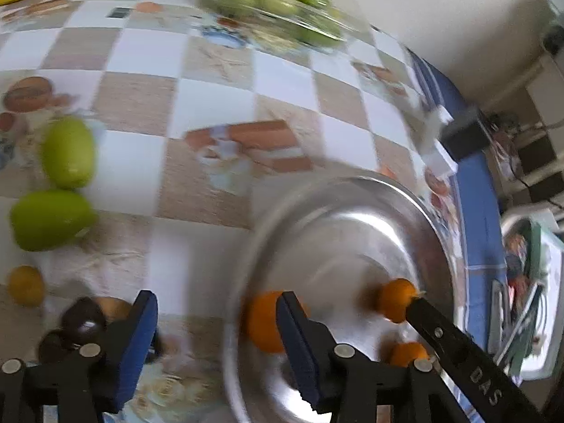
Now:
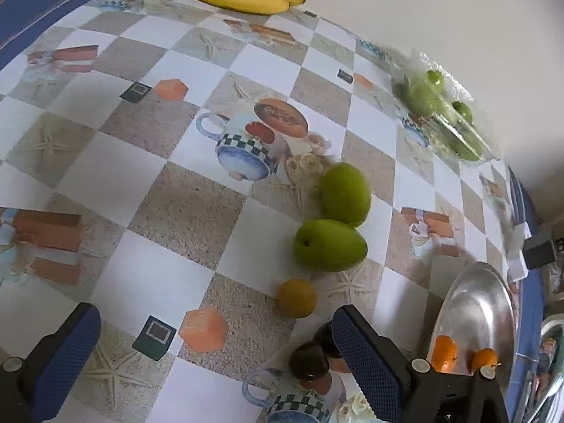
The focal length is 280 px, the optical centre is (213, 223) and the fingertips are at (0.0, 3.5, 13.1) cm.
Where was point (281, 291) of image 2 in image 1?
[9, 283]
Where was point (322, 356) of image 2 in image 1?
[58, 343]
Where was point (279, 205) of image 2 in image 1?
[16, 191]
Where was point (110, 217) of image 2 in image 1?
out of view
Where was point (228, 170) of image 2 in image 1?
out of view
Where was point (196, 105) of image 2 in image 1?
out of view
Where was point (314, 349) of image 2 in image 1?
[52, 337]
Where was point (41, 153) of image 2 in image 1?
out of view
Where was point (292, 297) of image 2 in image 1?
[12, 288]
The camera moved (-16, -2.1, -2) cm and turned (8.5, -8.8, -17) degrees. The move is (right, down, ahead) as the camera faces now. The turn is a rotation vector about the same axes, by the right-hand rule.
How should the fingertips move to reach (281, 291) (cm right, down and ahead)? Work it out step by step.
Match in image 1: (9, 283)
Lens distortion: too large to triangulate
Depth by eye: about 17.4 cm
Right of the camera: about 4.4 cm
Down from the camera: about 4.4 cm
From the fingertips = (right, down, depth) - fingertips = (4.4, 4.4, 17.4) - (0.0, 3.5, 13.1) = (4.4, 0.9, 4.3) cm
Is that point where the fingertips would close? no
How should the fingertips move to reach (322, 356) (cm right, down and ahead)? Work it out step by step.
Match in image 1: (58, 343)
Lens distortion: too large to triangulate
Depth by eye: about 15.7 cm
Right of the camera: about 7.0 cm
Down from the camera: about 8.6 cm
From the fingertips = (right, down, depth) - fingertips = (7.0, 8.6, 15.7) - (0.0, 3.5, 13.1) = (7.0, 5.1, 2.6) cm
Is that point where the fingertips would close? no
